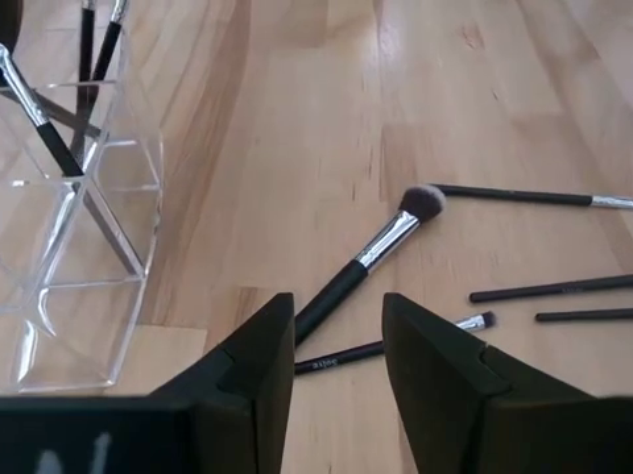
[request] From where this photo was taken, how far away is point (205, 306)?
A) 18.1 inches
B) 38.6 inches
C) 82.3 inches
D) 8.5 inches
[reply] D
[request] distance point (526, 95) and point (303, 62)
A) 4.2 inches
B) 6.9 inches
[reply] B
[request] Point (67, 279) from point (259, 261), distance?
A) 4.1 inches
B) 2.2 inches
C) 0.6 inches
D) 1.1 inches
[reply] A
